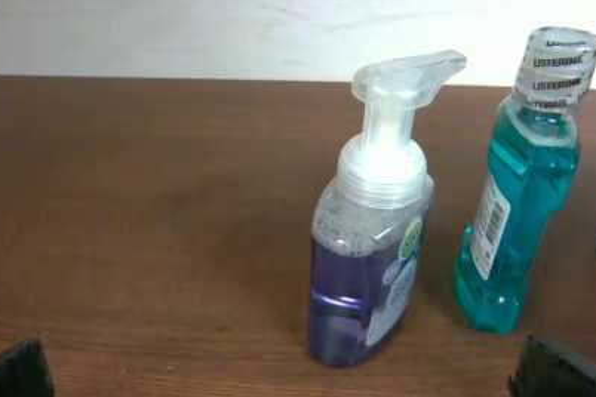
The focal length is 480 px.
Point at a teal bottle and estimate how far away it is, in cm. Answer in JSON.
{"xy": [534, 141], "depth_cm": 23.2}
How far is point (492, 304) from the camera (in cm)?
28.2
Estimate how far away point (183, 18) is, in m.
0.590
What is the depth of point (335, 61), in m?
0.604
